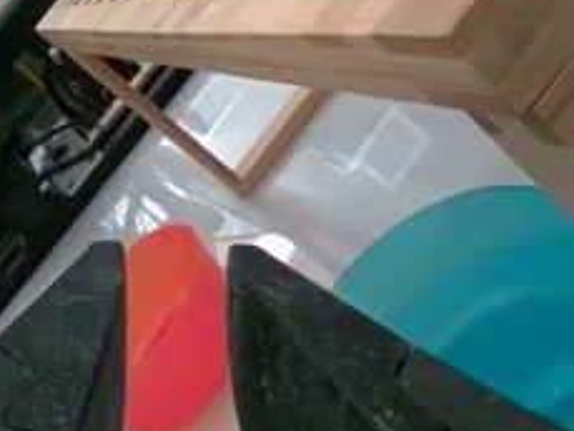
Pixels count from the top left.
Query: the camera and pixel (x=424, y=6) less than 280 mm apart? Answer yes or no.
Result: Yes
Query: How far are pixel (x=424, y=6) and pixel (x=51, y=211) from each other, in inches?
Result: I'd say 27.6 in.
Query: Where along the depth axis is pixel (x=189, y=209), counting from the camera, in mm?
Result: Its depth is about 612 mm.
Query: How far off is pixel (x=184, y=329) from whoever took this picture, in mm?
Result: Looks like 438 mm.
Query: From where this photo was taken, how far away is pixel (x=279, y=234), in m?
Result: Its depth is about 0.498 m.
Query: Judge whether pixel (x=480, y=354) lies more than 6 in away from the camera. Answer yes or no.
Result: Yes
